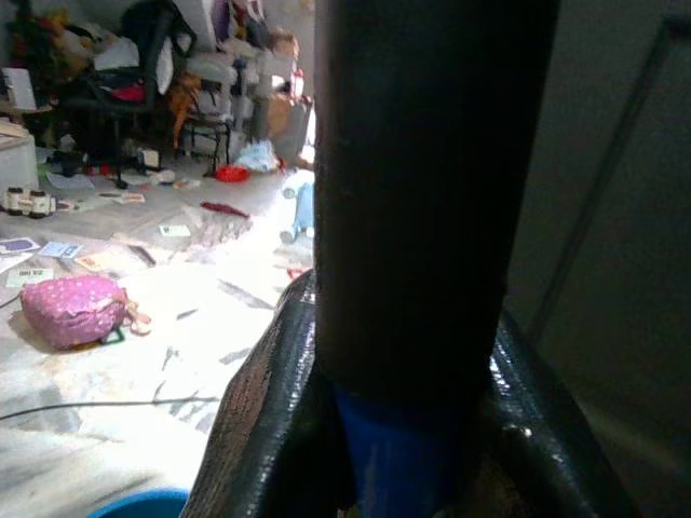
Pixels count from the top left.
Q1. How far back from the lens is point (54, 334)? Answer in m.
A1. 1.201 metres.

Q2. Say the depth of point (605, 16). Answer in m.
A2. 0.385 metres.

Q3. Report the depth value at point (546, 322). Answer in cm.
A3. 46.5 centimetres.

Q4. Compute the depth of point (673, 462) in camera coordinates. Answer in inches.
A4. 16.4 inches.

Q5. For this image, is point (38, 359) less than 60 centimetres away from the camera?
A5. No.

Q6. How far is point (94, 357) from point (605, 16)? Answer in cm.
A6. 135.6 centimetres.

